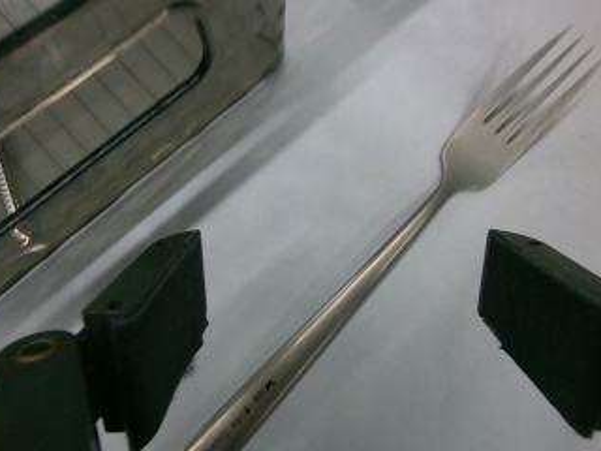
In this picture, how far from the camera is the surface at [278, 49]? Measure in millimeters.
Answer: Approximately 145 mm.
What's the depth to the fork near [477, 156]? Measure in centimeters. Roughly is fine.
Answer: The camera is 15 cm from the fork near [477, 156].
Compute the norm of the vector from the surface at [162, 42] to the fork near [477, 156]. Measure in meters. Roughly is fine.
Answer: 0.13 m or so.
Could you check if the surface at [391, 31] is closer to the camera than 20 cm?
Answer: yes
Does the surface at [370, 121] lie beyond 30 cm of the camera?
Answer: no
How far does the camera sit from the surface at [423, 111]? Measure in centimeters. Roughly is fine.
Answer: Roughly 16 cm.
